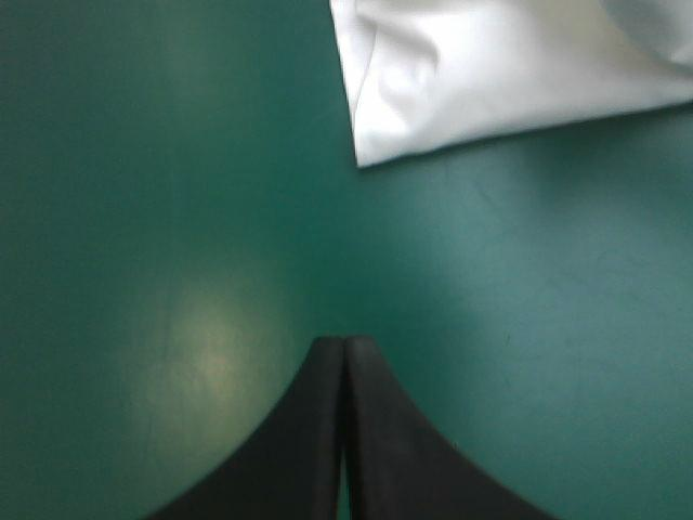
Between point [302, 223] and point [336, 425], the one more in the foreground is point [336, 425].
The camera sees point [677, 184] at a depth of 30.6 centimetres.
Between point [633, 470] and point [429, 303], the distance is 14.2 centimetres.
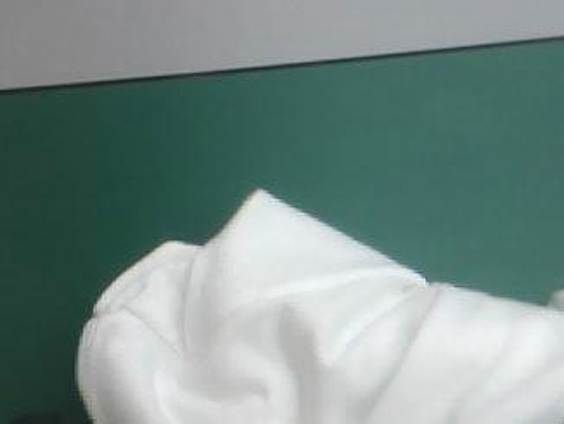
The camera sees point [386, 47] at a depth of 36.0 centimetres.
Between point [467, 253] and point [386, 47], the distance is 9.7 centimetres.
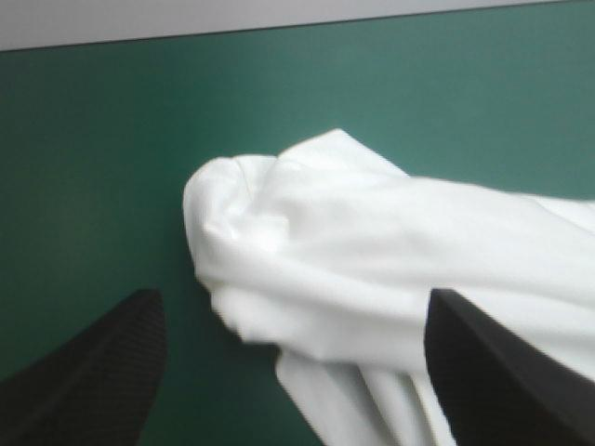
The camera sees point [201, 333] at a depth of 22.1 centimetres.
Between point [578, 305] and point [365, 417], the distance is 10.9 centimetres.
